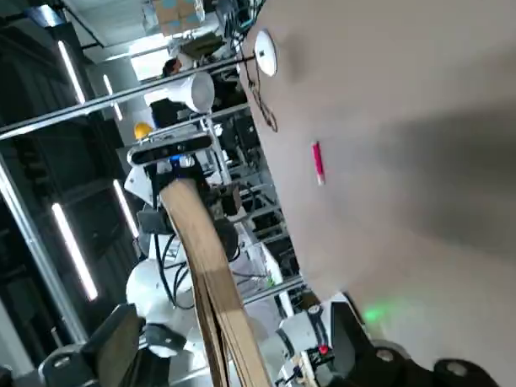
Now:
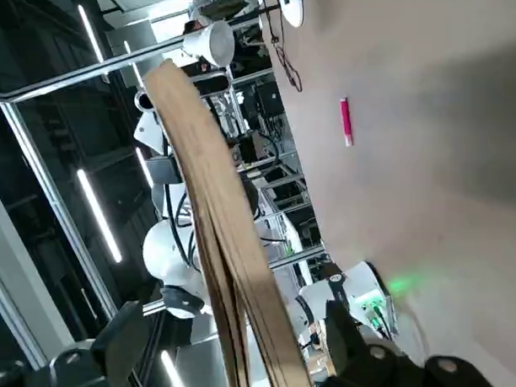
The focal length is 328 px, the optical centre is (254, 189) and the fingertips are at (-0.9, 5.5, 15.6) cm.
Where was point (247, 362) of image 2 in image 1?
out of view
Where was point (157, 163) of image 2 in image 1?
[147, 217]
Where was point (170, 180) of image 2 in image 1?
[160, 231]
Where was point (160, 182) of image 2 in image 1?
[150, 232]
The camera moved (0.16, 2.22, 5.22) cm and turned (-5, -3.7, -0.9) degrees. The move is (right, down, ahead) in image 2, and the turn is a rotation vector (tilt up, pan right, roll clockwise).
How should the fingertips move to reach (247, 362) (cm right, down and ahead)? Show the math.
Match in image 1: out of view, so can't triangulate
Estimated depth ~ 14.9 cm
Right of the camera = (x - centre x) * depth / focal length = (247 - 254) * 14.9 / 328 = -0.3 cm
Down from the camera = (y - centre y) * depth / focal length = (362 - 189) * 14.9 / 328 = 7.9 cm
Offset = (right, down, depth) - fingertips = (-0.3, 7.9, 14.9) - (-0.9, 5.5, 15.6) = (0.6, 2.4, -0.7) cm
Between the fingers? no
